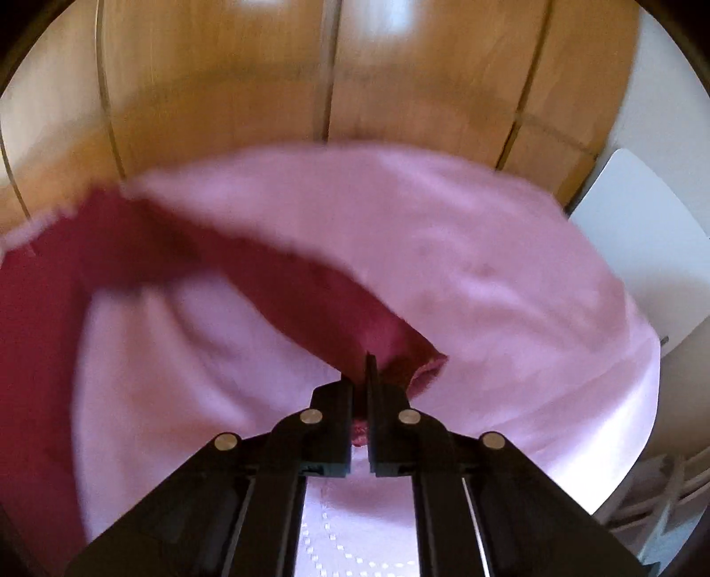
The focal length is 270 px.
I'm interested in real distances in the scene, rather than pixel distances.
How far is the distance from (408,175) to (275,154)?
7.66 inches

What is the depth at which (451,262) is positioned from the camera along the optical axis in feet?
0.83

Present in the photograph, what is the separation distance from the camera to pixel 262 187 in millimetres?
294

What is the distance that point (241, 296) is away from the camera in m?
0.20

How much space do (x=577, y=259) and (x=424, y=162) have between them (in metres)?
0.29

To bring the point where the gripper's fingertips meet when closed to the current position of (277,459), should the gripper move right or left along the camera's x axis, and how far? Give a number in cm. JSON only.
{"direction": "left", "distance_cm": 2.0}

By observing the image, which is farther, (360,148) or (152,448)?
(360,148)

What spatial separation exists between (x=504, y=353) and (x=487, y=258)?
0.11 m

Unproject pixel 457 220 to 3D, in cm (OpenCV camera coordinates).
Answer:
(12.4, -9.1, 30.2)

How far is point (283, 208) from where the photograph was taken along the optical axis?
0.892 ft

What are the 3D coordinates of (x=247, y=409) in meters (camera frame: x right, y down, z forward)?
(-0.066, 0.070, 0.152)

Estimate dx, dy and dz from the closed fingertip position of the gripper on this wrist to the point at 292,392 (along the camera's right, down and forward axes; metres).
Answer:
(-0.039, 0.024, 0.035)

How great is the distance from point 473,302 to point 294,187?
232 millimetres

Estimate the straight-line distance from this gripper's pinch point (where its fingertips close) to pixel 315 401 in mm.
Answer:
42

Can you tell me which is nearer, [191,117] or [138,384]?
[138,384]

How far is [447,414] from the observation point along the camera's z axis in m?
0.16

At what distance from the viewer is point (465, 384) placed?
0.18 m

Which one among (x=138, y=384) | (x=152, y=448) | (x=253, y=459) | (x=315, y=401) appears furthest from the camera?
(x=138, y=384)

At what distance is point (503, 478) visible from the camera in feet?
0.16

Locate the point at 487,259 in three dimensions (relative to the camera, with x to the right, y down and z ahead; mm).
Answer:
(144, -40, 266)

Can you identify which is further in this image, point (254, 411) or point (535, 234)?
point (535, 234)

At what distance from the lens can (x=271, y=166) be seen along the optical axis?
33.0cm

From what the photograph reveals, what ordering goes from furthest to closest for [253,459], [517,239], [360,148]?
[360,148] > [517,239] > [253,459]

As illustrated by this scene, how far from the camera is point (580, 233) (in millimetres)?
363

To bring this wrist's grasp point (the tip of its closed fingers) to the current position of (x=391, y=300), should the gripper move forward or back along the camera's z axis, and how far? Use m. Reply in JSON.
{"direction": "forward", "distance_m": 0.088}

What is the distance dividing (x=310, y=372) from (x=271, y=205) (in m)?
0.19

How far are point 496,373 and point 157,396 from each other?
248 millimetres
